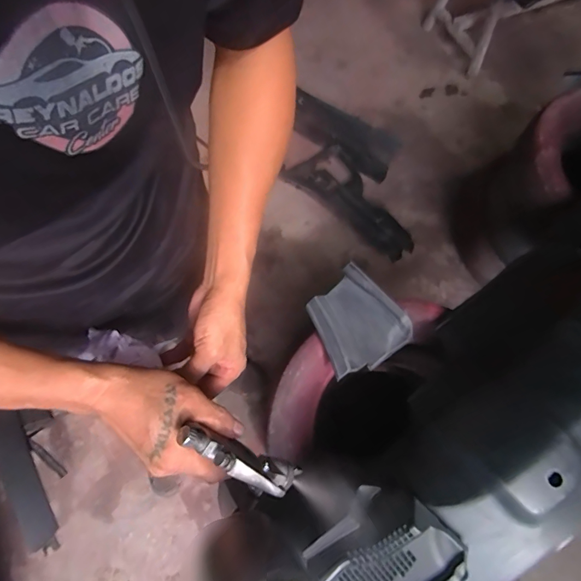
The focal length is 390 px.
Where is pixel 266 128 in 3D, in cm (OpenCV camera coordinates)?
(-2.3, -15.6, 37.5)

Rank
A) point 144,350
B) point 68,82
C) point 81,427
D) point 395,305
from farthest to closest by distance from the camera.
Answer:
point 81,427, point 395,305, point 144,350, point 68,82

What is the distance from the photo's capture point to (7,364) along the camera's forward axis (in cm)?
29.6

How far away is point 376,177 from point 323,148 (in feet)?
0.863

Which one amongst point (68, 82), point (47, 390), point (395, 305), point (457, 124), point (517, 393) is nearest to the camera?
point (68, 82)

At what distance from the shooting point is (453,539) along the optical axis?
502mm

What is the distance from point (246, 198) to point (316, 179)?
1.214 meters

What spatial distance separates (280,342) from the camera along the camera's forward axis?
1230 mm

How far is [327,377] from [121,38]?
66.3 centimetres

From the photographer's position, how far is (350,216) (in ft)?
4.748

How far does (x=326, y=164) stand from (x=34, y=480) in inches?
54.79

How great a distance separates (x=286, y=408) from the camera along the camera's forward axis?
0.754 metres

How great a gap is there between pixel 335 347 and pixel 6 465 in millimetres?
820

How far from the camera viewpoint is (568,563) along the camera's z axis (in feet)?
3.554

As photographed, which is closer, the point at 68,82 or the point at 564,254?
the point at 68,82

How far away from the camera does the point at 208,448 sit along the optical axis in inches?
12.59

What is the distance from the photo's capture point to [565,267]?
819 millimetres

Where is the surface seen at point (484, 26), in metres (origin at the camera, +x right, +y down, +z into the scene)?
(0.799, -1.086, 1.598)

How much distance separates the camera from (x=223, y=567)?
30.2 cm

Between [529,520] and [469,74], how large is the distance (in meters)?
1.781

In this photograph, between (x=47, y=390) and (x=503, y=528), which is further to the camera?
(x=503, y=528)

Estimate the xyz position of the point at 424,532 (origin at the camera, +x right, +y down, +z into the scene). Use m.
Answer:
(0.178, 0.321, 0.506)

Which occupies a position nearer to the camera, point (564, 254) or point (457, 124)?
point (564, 254)
